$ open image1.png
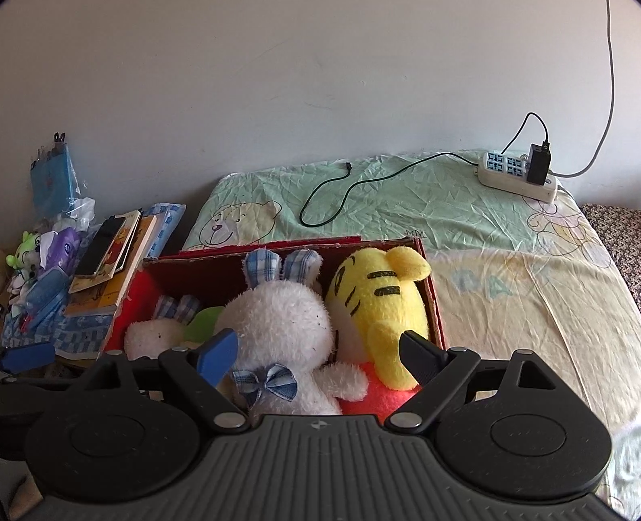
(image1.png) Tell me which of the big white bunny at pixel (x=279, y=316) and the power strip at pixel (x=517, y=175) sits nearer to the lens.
the big white bunny
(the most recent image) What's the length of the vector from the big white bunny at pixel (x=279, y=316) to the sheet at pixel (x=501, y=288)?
32.1 cm
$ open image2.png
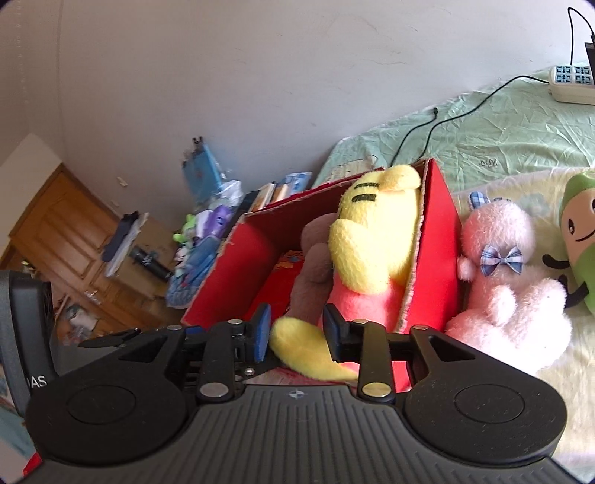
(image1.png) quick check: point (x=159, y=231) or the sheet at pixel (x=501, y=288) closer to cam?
the sheet at pixel (x=501, y=288)
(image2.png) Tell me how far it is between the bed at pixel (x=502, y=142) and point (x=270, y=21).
54.8 cm
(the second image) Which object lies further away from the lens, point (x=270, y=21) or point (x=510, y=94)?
point (x=270, y=21)
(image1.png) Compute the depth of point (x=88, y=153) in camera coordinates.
60.3 cm
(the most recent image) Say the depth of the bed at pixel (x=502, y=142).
31.6 cm
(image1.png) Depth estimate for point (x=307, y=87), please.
52.3 cm
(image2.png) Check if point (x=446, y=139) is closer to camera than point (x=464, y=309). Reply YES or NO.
NO
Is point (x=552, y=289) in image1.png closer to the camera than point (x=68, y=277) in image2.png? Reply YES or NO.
YES
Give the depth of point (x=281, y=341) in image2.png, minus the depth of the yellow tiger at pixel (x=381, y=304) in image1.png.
-3.2 cm
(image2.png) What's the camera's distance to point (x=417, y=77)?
48.2 cm
